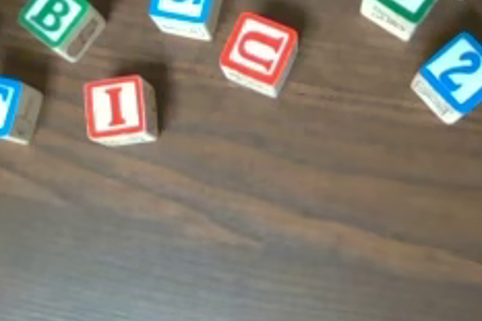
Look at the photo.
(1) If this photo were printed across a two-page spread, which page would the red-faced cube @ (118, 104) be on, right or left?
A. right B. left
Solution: B
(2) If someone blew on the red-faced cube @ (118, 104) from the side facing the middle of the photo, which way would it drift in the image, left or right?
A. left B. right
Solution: A
